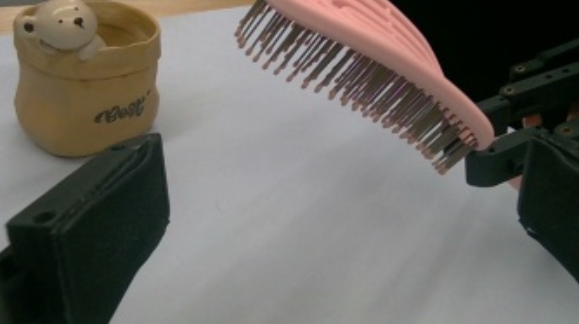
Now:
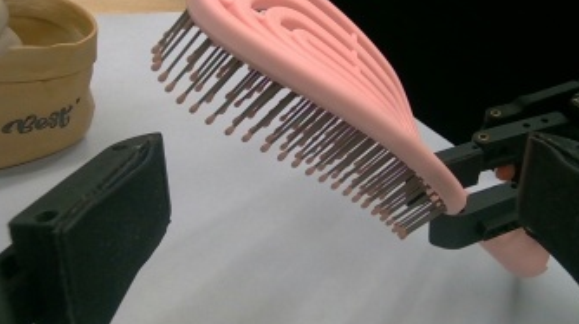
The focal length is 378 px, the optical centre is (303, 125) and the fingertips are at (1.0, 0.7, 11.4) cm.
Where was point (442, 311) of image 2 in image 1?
[483, 256]
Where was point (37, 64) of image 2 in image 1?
[119, 62]
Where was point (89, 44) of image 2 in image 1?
[155, 42]
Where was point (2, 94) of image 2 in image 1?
[94, 89]
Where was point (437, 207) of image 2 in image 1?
[470, 142]
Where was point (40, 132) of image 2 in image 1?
[122, 121]
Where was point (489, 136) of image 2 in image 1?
[515, 88]
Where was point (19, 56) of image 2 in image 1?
[106, 56]
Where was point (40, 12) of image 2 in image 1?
[109, 20]
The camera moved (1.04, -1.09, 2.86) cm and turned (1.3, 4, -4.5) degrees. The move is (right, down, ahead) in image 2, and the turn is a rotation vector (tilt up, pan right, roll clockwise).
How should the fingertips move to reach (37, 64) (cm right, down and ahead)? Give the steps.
In image 1: (119, 62)
Lens distortion: small
Without the rotation = (119, 62) rotated by (-1.3, -4, 4.5) degrees = (91, 53)
Disparity in x = 91 - 37 = 54 px
Pixels from centre = 91 - 303 = -212 px
Depth = (focal length * move right - pixels from centre * move ahead) / disparity = (378 * 1.04 - (-212) * 2.86) / 54 = (393.12 - (-606.32)) / 54 = 999.44 / 54 = 18.5 cm
Right of the camera ~ -13.2 cm
Down from the camera ~ -3.0 cm
From the fingertips = (right, down, depth) - fingertips = (-13.2, -3.0, 18.5) - (1.0, 0.7, 11.4) = (-14.2, -3.7, 7.1) cm
Is that point where the fingertips would close? no
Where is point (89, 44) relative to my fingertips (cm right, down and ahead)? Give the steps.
In image 1: (155, 42)
Lens distortion: small
Without the rotation = (155, 42) rotated by (-1.3, -4, 4.5) degrees = (131, 36)
Disparity in x = 131 - 89 = 42 px
Pixels from centre = 131 - 303 = -172 px
Depth = (focal length * move right - pixels from centre * move ahead) / disparity = (378 * 1.04 - (-172) * 2.86) / 42 = (393.12 - (-491.92)) / 42 = 885.04 / 42 = 21.1 cm
Right of the camera ~ -12.1 cm
Down from the camera ~ -4.6 cm
From the fingertips = (right, down, depth) - fingertips = (-12.1, -4.6, 21.1) - (1.0, 0.7, 11.4) = (-13.1, -5.3, 9.7) cm
Is that point where the fingertips would close? no
